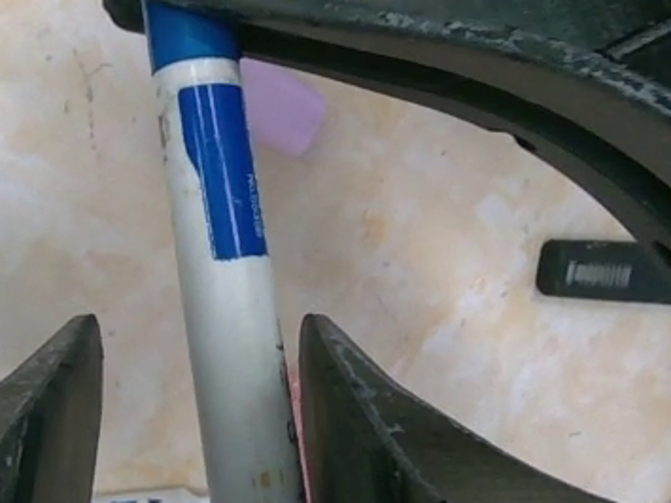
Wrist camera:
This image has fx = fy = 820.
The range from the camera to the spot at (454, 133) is 32.4 centimeters.
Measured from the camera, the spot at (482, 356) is 35.6 centimeters away.
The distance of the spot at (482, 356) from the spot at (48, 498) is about 28.5 centimeters.
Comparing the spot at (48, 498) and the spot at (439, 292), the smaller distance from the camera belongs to the spot at (48, 498).
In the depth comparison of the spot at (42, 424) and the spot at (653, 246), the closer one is the spot at (42, 424).
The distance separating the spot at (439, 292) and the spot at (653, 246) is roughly 19.3 centimeters.
